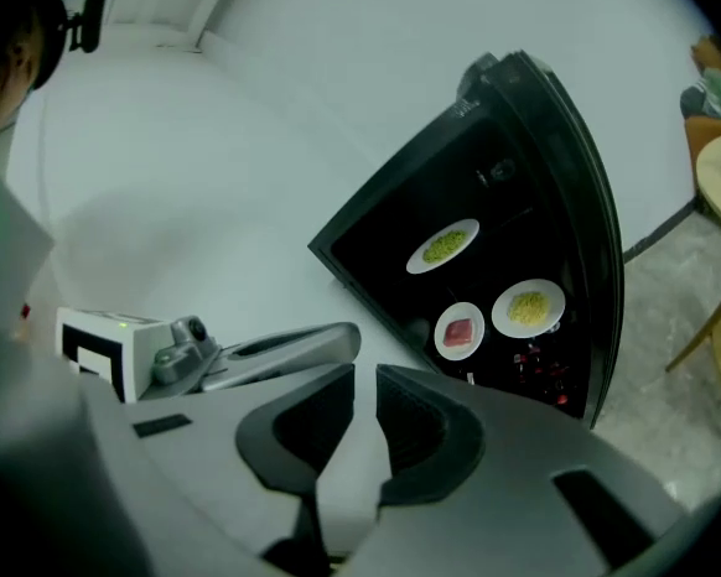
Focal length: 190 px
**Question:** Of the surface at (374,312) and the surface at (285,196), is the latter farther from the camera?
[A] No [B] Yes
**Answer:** B

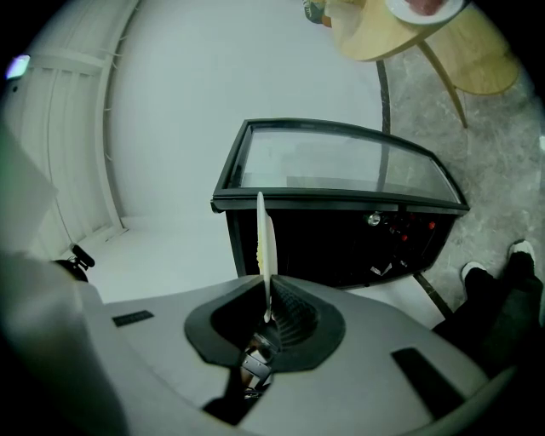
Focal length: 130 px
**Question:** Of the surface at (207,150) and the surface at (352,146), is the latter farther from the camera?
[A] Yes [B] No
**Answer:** B

